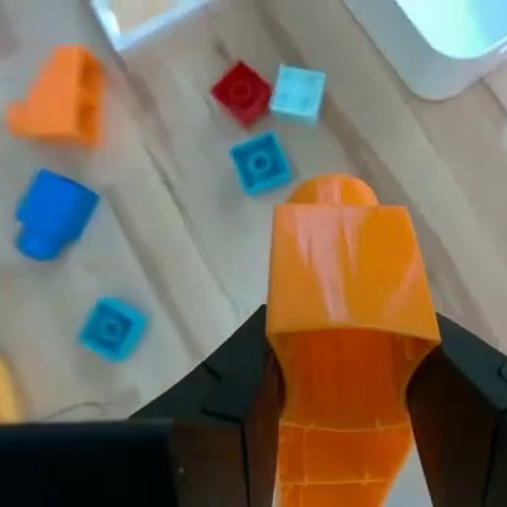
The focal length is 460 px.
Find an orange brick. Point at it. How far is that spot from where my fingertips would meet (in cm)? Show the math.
Where the fingertips would meet: at (350, 328), depth ≈ 10.9 cm
Orange brick: at (58, 113), depth ≈ 30.9 cm
Ahead = object depth - fingertip depth = 30.9 - 10.9 = 20.0 cm
Right of the fingertips ≈ -17.8 cm
Down from the fingertips ≈ -11.2 cm
Distance = sqrt(ahead^2 + right^2 + down^2) = sqrt(20.0^2 + (-17.8)^2 + (-11.2)^2) = 29.0 cm
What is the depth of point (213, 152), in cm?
33.1
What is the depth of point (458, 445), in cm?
7.1
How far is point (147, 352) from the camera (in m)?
0.324
